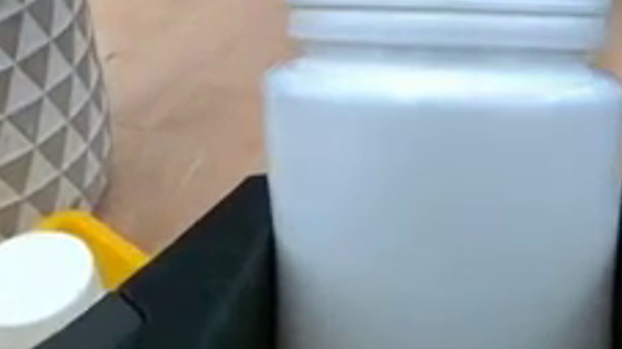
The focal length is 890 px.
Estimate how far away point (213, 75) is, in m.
0.461
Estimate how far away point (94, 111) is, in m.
0.358
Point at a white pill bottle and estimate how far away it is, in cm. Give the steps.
Pixel: (441, 174)
Endpoints: (271, 195), (620, 195)
Size in pixels = 620 - 271 = 349 px
Physical size ~ 3.4 cm
Distance from the camera = focal length * physical size / size in pixels = 890 * 3.4 / 349 = 8.7 cm
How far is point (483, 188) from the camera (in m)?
0.080
